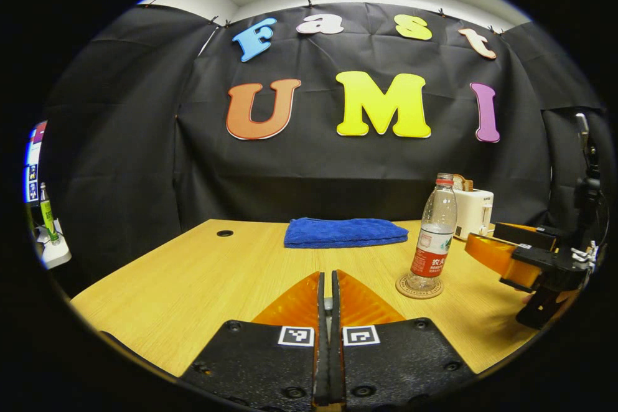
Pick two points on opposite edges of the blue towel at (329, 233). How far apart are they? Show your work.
Actual span ≈ 32.0 cm
Edges: (285, 233), (407, 233)
Apparent span = 407 - 285 = 122 px
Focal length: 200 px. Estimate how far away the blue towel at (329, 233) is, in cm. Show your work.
Depth = focal length × actual span / apparent span = 200 × 32.0 / 122 = 52.5 cm
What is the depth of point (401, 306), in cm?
23.4
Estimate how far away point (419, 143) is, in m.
0.61
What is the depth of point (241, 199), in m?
0.67
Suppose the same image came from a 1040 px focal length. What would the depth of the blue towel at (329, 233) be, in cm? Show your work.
Depth = focal length × actual span / apparent span = 1040 × 32.0 / 122 = 272.8 cm
